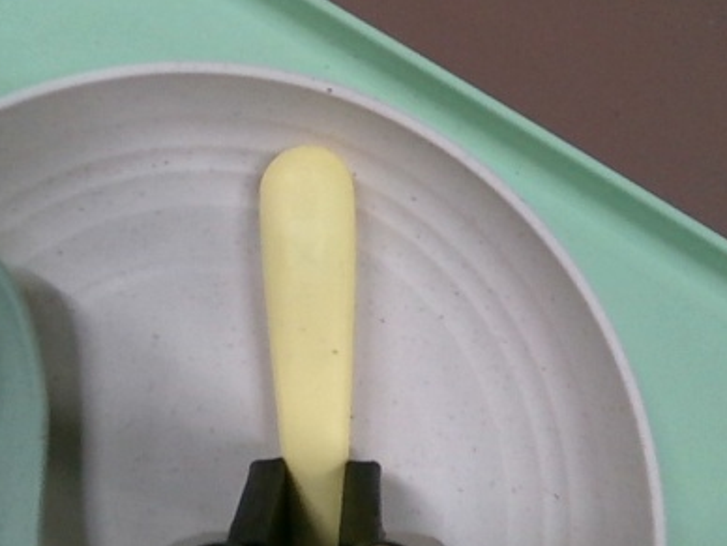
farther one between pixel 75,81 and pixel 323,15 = Pixel 323,15
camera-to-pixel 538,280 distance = 17.0 centimetres
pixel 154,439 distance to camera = 17.1 centimetres
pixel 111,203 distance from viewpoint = 17.0 centimetres
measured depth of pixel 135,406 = 17.1 centimetres
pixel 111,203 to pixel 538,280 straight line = 10.2 centimetres
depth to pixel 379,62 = 18.6 centimetres
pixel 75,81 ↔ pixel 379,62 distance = 7.5 centimetres
